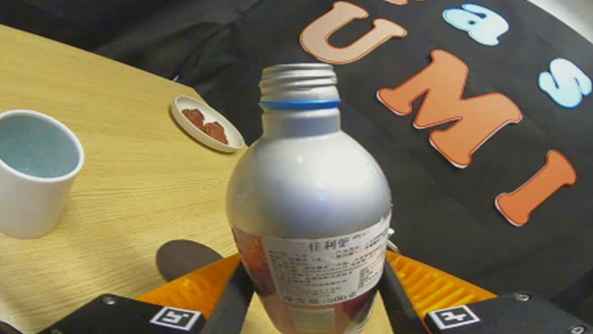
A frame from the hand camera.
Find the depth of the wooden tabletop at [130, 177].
About 34.0 cm.
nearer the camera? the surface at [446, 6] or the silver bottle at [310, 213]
The silver bottle at [310, 213] is closer to the camera.
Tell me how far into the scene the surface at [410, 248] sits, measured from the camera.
Roughly 78.2 cm from the viewpoint.
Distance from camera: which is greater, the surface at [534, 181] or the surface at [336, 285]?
the surface at [534, 181]
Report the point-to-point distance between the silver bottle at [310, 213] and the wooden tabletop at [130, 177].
roughly 33.4 cm
